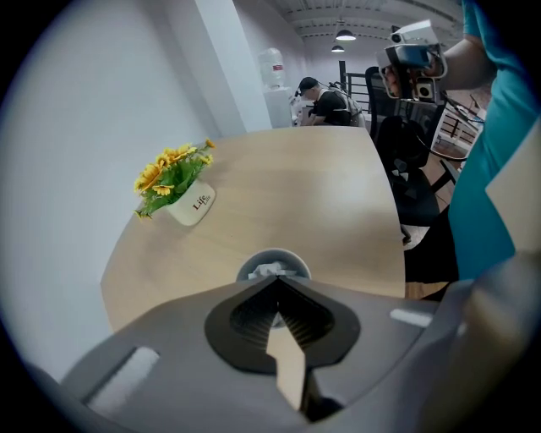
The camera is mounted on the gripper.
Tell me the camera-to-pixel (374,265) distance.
~0.151 m
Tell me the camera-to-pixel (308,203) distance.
~0.236 m
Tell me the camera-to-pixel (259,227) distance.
~0.230 m
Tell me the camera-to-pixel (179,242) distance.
~0.252 m
